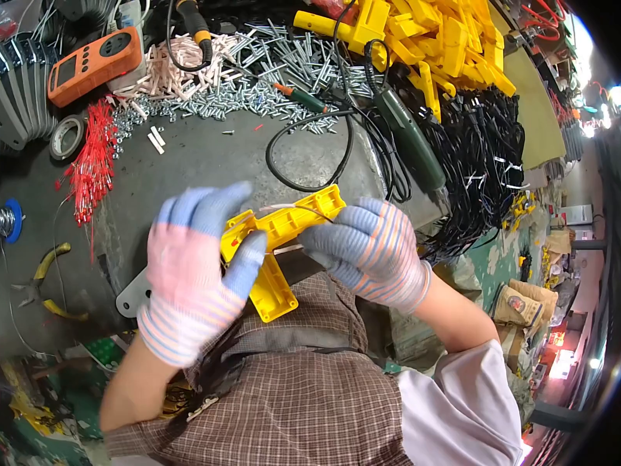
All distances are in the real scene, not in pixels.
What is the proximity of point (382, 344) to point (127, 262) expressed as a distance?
748mm

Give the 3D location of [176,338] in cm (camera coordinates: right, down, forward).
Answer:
(-9.2, 7.6, 13.7)

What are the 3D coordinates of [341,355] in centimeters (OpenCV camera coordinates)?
(4.9, 17.3, 30.6)

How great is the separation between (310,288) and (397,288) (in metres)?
0.255

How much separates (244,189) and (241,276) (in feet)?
0.205

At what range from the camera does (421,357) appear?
564mm

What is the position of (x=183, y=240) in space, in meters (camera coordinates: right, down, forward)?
(-0.083, 0.005, 0.140)

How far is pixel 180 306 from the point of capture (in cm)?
13.6

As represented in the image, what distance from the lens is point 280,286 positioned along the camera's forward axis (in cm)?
25.9

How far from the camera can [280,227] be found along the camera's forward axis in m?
0.256

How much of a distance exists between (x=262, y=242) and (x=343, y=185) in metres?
0.171

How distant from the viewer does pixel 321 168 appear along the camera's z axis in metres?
0.299

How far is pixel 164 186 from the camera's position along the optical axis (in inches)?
8.75

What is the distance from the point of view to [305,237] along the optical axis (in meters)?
0.202

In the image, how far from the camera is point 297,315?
34.9cm

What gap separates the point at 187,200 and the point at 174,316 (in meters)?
0.083

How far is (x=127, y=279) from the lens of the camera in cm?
20.1

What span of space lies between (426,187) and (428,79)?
0.187 meters
